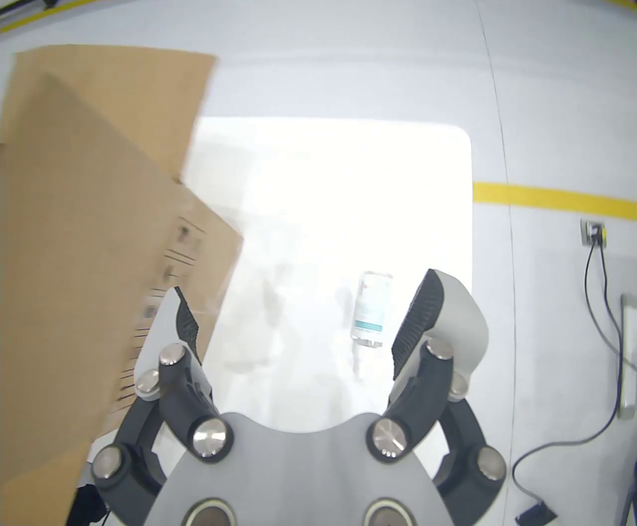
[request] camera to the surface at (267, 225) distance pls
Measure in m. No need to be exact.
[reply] 0.37 m
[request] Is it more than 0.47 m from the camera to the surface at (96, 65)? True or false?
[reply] false
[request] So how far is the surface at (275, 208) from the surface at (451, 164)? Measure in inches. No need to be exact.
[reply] 11 in
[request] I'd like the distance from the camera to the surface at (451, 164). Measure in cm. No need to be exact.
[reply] 37 cm
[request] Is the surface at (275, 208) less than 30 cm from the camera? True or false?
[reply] false
